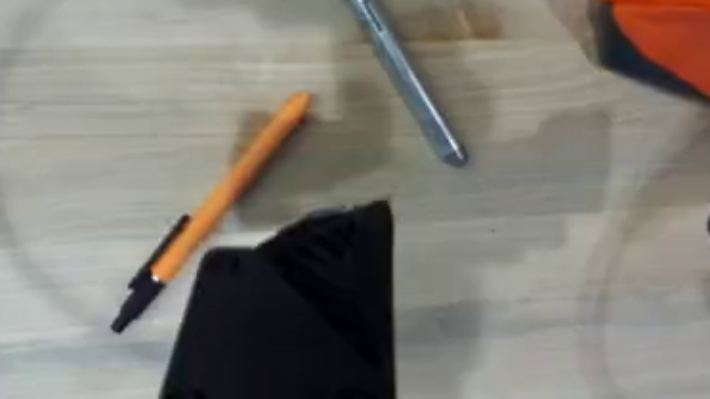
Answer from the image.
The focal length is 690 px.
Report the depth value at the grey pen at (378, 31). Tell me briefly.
324 mm, roughly.
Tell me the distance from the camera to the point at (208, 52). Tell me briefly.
326 mm, roughly.
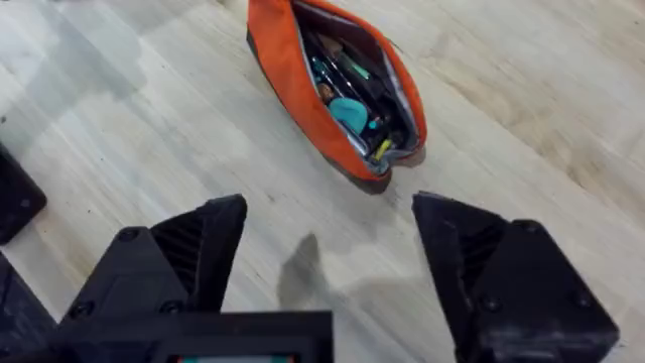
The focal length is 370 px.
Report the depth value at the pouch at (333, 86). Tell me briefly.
358 mm, roughly.
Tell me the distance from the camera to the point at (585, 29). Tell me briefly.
382 mm, roughly.
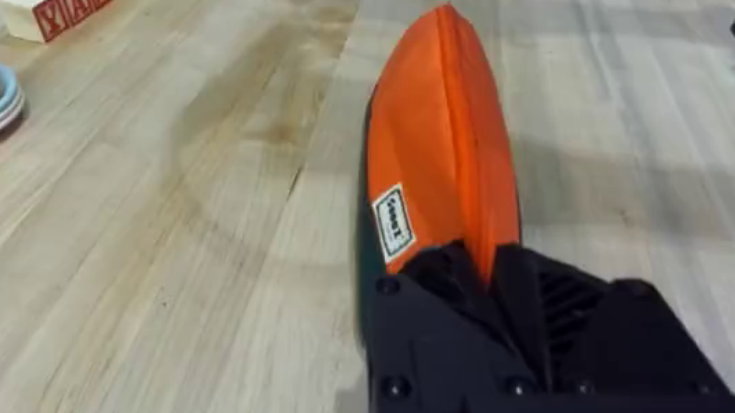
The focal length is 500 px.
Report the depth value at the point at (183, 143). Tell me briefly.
333 mm, roughly.
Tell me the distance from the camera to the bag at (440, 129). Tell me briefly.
224 mm, roughly.
